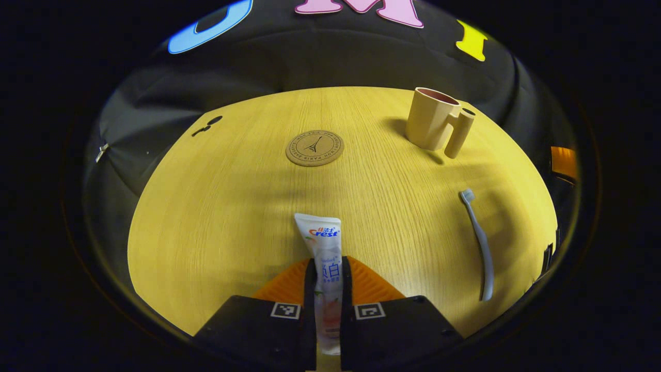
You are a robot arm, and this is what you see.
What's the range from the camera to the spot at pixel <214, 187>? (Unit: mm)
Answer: about 215mm
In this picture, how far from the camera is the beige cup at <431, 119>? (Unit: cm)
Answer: about 18.4cm
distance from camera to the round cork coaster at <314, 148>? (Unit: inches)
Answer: about 9.8in
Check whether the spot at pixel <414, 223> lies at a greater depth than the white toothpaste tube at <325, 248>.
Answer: yes
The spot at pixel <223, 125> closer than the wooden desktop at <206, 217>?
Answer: no
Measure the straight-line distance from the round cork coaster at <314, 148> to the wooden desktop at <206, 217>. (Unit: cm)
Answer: about 20.1cm
